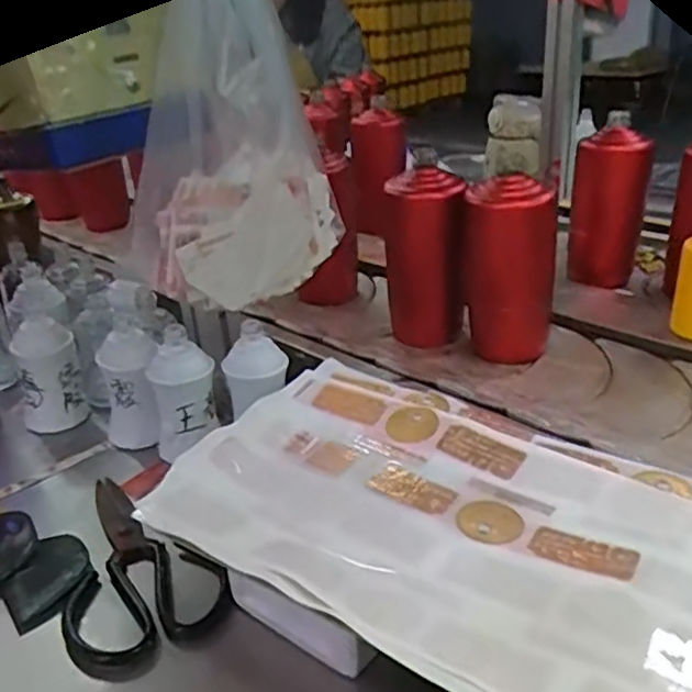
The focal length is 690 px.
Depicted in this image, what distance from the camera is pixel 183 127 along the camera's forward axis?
493mm

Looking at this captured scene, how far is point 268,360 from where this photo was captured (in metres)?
0.574

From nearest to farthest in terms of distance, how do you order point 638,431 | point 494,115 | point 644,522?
point 644,522, point 638,431, point 494,115

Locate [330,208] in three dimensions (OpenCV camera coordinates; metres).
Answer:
(-0.014, -0.120, 0.597)

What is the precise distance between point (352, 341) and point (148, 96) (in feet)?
1.132

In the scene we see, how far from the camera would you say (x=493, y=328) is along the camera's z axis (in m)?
0.668

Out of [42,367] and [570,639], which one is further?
[42,367]

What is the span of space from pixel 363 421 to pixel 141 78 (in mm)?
300

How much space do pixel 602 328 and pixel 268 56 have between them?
1.379 ft

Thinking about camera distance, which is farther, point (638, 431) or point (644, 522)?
point (638, 431)

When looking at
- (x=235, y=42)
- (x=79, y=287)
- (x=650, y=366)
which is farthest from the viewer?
(x=79, y=287)

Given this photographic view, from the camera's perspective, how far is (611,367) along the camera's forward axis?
0.648 meters

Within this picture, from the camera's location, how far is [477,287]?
26.00 inches

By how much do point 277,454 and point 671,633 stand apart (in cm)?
27.5

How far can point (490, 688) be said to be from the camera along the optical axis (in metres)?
0.320

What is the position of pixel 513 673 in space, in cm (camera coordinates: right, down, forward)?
(8.0, 15.6, 32.7)

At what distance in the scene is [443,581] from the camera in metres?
0.391

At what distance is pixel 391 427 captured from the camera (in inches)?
20.70

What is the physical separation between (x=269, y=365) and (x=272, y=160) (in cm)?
16.6

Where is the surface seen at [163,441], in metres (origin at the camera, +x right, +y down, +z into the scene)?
(-0.158, 0.082, 0.592)

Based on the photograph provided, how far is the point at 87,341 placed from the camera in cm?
69.2
